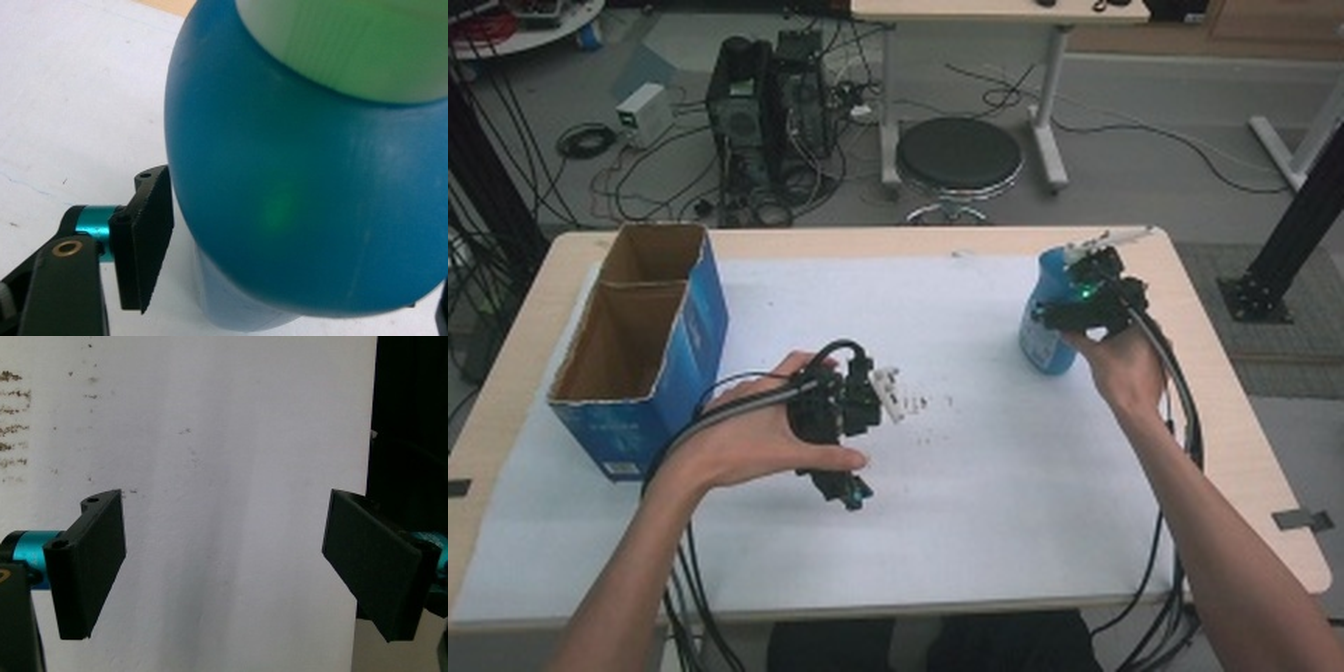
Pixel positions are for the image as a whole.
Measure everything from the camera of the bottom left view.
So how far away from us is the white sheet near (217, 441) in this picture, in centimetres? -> ~19.8 cm
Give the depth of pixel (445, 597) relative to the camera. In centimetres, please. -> ~8.1 cm
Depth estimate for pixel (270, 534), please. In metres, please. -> ~0.204 m
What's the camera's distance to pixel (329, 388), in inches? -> ~8.1 in
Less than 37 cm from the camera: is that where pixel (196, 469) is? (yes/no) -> Yes
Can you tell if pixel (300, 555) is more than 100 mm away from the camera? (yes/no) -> Yes
